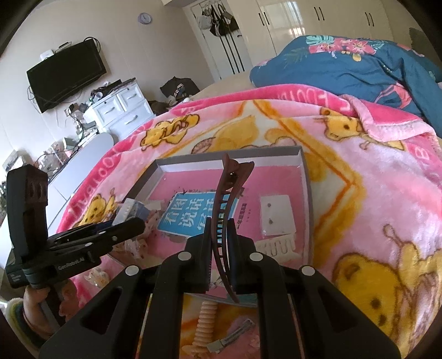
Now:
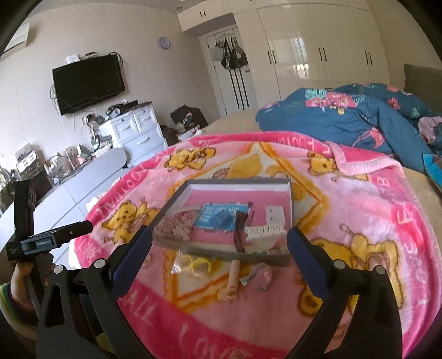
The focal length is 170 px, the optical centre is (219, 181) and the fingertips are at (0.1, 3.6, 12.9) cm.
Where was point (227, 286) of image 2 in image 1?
[193, 343]
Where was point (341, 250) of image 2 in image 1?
[385, 276]
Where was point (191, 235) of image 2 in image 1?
[146, 249]
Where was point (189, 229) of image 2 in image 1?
[145, 239]
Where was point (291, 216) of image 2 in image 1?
[306, 211]
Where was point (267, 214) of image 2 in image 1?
[263, 214]
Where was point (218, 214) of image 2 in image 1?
[191, 210]
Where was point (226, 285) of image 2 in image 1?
[193, 340]
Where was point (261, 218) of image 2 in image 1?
[254, 220]
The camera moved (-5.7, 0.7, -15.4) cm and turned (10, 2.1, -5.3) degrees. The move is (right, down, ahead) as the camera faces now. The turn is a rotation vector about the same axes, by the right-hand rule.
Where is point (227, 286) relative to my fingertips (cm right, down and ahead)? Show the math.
In image 1: (193, 343)
Lens distortion: too large to triangulate
Estimated depth ~ 23.3 cm
Right of the camera ~ 1.3 cm
Down from the camera ~ 16.7 cm
From the fingertips = (right, down, depth) - fingertips = (1.3, 16.7, 23.3) - (0.1, 3.6, 12.9) = (1.2, 13.1, 10.4) cm
Between the fingers? no
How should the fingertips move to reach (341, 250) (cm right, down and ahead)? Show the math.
In image 1: (385, 276)
Lens distortion: too large to triangulate
Estimated depth ~ 23.1 cm
Right of the camera ~ 22.2 cm
Down from the camera ~ 12.7 cm
From the fingertips = (right, down, depth) - fingertips = (22.2, 12.7, 23.1) - (0.1, 3.6, 12.9) = (22.1, 9.1, 10.2) cm
Between the fingers? no
